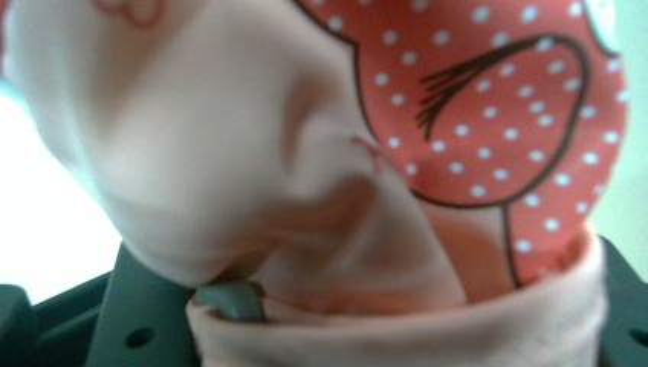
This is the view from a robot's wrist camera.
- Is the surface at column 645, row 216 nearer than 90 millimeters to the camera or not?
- nope
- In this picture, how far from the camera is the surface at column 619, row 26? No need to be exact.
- 182 millimeters
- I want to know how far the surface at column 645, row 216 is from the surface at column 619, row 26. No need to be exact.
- 104 millimeters
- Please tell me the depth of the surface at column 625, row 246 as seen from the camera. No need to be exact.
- 164 millimeters
